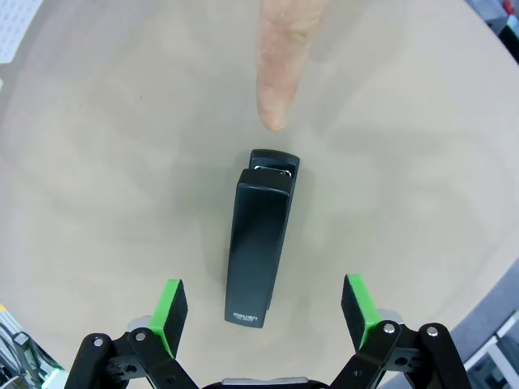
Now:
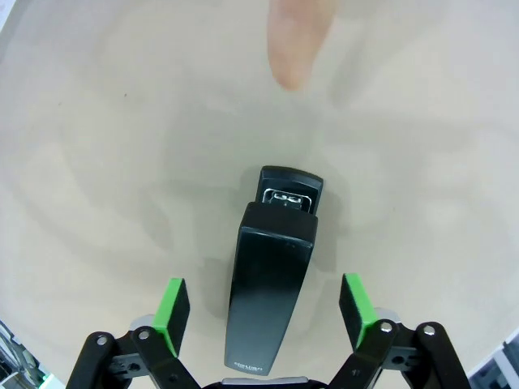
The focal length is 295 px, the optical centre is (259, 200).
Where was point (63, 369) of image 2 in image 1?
[71, 355]
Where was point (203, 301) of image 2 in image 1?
[204, 266]
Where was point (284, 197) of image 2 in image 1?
[269, 170]
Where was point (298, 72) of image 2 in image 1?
[276, 76]
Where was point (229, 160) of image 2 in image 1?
[225, 146]
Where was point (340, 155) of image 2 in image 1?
[311, 138]
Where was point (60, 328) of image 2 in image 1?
[71, 311]
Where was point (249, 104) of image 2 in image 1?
[240, 102]
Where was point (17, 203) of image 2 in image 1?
[36, 194]
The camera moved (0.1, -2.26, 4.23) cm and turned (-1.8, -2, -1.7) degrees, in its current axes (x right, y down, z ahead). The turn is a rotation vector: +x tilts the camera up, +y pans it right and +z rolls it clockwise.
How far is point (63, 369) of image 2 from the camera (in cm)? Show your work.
In image 1: (71, 355)
Lens distortion: too large to triangulate
Estimated depth ~ 25.8 cm
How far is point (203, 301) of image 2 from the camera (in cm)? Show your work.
In image 1: (204, 266)
Lens distortion: small
Corrected for the turn = (204, 266) rotated by (1.8, 2, 1.7) degrees = (213, 254)
Disparity in y = 254 - 301 = -47 px
Pixels from centre = 254 - 200 = 54 px
Depth = (focal length * move down - pixels from centre * move ahead) / disparity = (295 * (-2.26) - 54 * 4.23) / (-47) = (-666.7 - 228.42) / (-47) = -895.12 / (-47) = 19.0 cm
